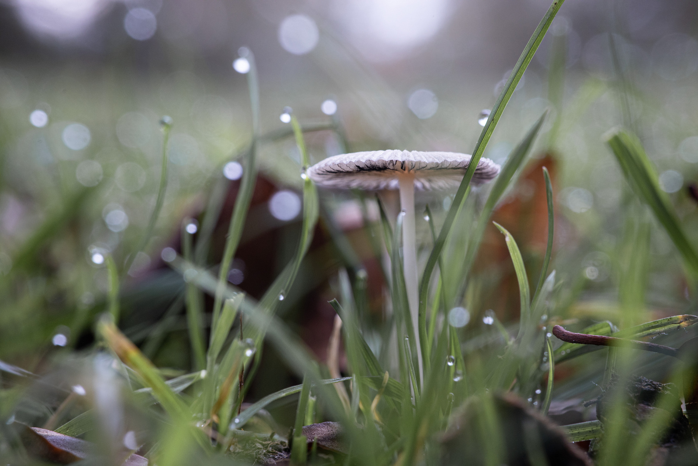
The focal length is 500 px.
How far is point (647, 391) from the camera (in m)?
0.068
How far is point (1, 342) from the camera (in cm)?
10.3
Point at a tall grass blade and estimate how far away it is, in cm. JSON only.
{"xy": [500, 191], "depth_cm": 8.4}
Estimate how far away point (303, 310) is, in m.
0.120
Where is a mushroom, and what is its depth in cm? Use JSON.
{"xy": [406, 181], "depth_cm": 8.8}
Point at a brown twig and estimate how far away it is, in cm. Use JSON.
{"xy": [611, 342], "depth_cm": 7.0}
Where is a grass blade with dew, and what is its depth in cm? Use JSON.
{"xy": [244, 187], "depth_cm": 9.3}
